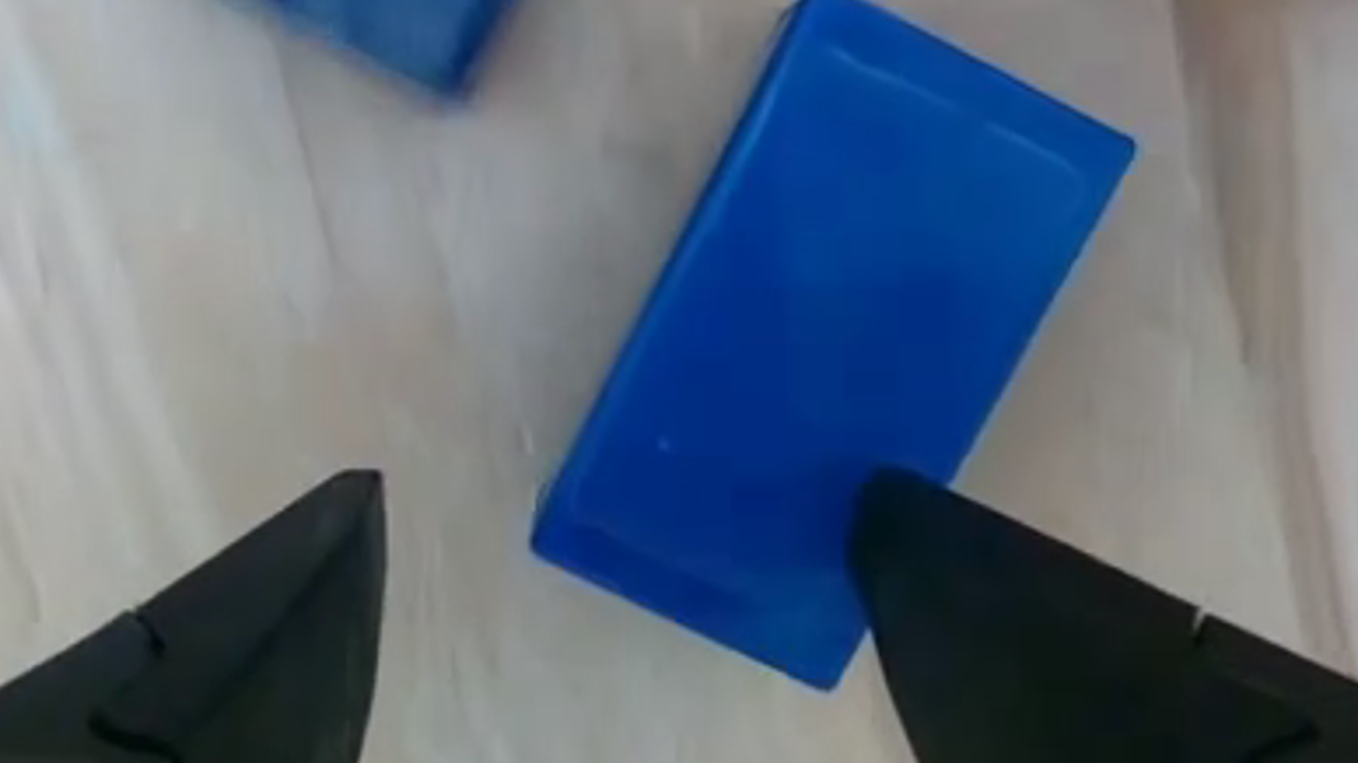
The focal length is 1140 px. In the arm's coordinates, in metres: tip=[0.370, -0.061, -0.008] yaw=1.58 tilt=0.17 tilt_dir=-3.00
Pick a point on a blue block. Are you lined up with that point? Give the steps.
Blue block: pixel (831, 330)
Going straight down, the gripper lands at: (621, 507)
Error right in the image ≈ 0.017 m
Error up in the image ≈ 0.019 m
Image right, in the arm's axes = (cos(yaw), sin(yaw)) = (cos(1.58), sin(1.58)) = (-0.009, 1.000)
Image up, in the arm's axes = (-sin(yaw), cos(yaw)) = (-1.000, -0.009)
Move = error right * image right + error up * image up = 0.017 * (-0.009, 1.000) + 0.019 * (-1.000, -0.009) = (-0.019, 0.017) m
Target = tip + move = (0.370, -0.061) + (-0.019, 0.017) = (0.351, -0.044) m
Length of the move = sqrt((-0.019)^2 + 0.017^2) = 0.025 m
Lined up (within 0.02 m)? 0.025 >= 0.02, so no
